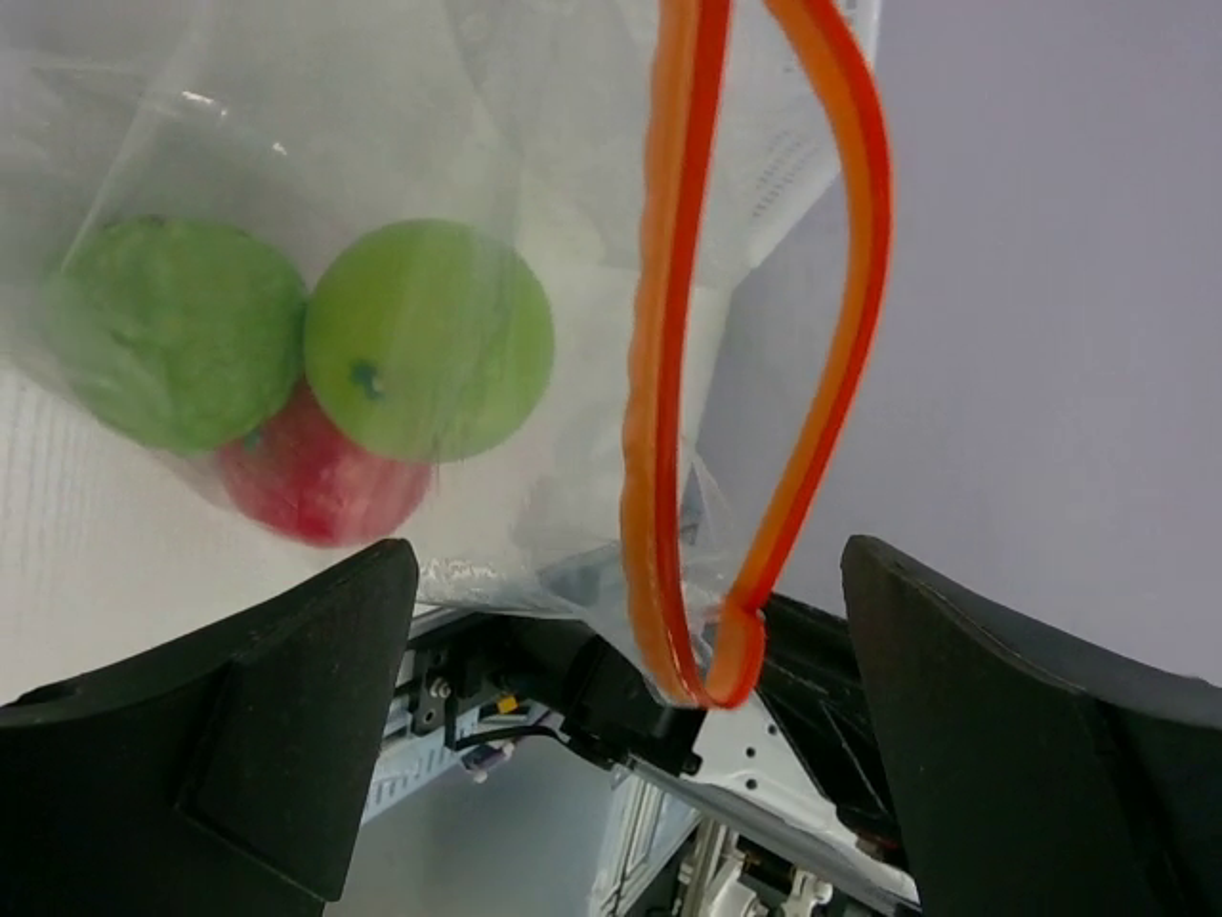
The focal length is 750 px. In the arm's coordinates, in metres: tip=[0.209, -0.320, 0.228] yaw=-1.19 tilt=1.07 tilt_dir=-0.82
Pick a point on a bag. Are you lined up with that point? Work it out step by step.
Bag: at (312, 201)
Spot straight below the gripper: (148, 378)
Offset right in the picture ≈ 0.105 m
Offset up in the picture ≈ 0.027 m
Picture right, in the arm's axes = (cos(yaw), sin(yaw)) = (cos(-1.19), sin(-1.19)) = (0.372, -0.928)
Picture up, in the arm's axes = (-sin(yaw), cos(yaw)) = (0.928, 0.372)
Move = offset right × picture right + offset up × picture up = 0.105 × (0.372, -0.928) + 0.027 × (0.928, 0.372) = (0.064, -0.087) m
New position = tip + move = (0.209, -0.320) + (0.064, -0.087) = (0.273, -0.407) m
Distance to move = √(0.064² + (-0.087)²) = 0.108 m
Lined up (within 0.02 m)? 0.108 ≥ 0.02, so no
